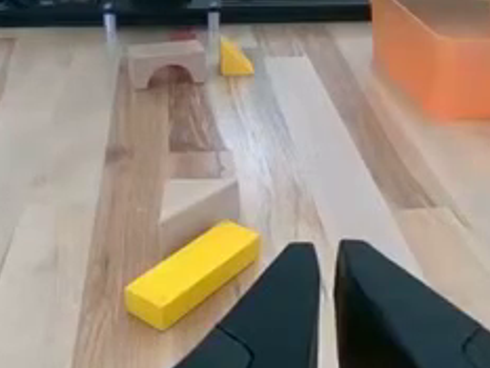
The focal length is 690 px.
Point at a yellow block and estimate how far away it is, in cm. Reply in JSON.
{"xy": [194, 274], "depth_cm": 33.1}
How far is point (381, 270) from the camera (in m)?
0.093
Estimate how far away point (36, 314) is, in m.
0.327
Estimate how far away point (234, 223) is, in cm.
37.2
